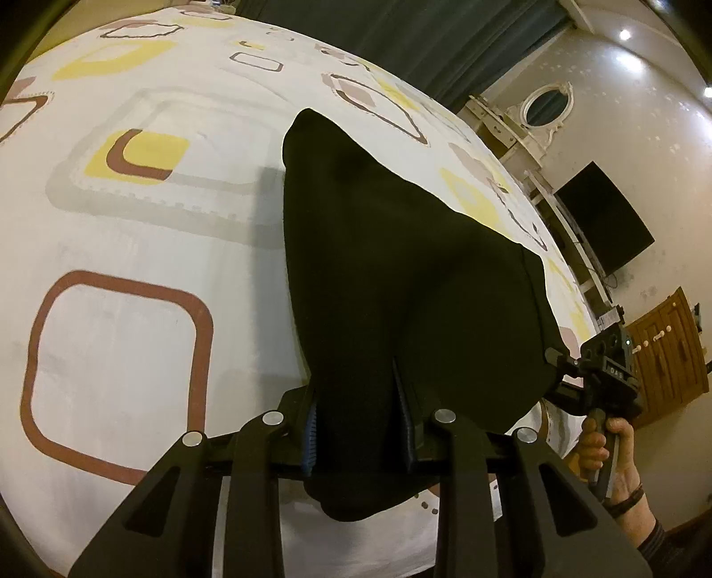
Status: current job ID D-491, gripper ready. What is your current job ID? My current job ID is D-491.
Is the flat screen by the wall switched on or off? The screen is dark, so it appears to be off.
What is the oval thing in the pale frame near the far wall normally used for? Looking at your reflection
Say the depth of point x=444, y=124. [mm] Roughly is fine. 862
Where along the depth axis is point x=315, y=71, counting from the camera? [mm] Roughly is fine. 456
Does the white patterned bedspread seen at x=133, y=231 or point x=427, y=438 sit farther from the camera? white patterned bedspread seen at x=133, y=231
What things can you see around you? I can see a dark piece of fabric on a patterned sheet, a hand holding a gripper device, a dark flat screen, an oval mirror, a wooden cabinet and dark curtains.
